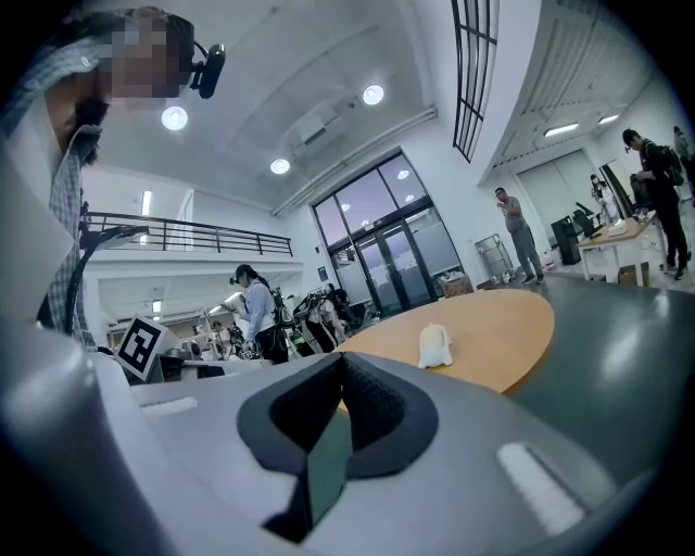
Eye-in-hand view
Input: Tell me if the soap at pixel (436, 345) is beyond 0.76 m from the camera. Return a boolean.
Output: False
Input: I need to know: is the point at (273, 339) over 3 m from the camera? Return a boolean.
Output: False
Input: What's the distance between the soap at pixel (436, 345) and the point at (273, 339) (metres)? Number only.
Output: 1.20
